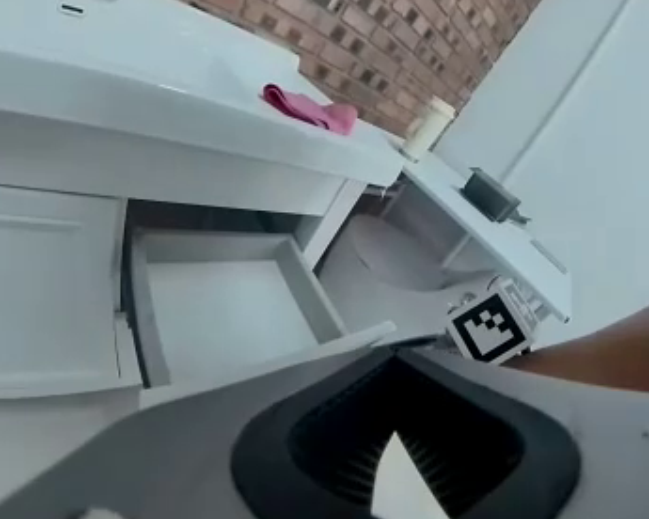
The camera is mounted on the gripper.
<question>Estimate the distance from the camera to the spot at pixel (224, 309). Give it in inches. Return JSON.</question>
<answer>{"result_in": 17.6}</answer>
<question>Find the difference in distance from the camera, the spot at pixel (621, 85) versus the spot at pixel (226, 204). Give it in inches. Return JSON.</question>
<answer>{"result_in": 8.8}</answer>
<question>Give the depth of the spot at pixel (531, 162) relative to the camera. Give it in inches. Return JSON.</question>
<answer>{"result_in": 36.8}</answer>
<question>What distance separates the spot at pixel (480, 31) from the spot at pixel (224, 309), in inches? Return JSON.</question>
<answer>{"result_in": 52.7}</answer>
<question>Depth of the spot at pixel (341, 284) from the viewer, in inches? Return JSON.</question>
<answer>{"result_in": 39.6}</answer>
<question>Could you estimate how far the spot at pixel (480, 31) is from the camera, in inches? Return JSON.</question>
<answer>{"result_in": 32.3}</answer>
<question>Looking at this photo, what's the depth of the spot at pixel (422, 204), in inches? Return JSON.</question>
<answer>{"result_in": 49.9}</answer>
